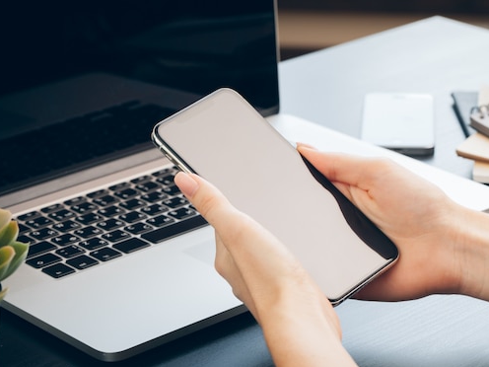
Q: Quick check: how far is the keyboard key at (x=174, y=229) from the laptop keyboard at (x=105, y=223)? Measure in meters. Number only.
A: 0.051
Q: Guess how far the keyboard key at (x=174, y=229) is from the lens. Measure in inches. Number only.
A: 34.7
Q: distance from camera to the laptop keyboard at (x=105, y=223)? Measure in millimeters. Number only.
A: 889
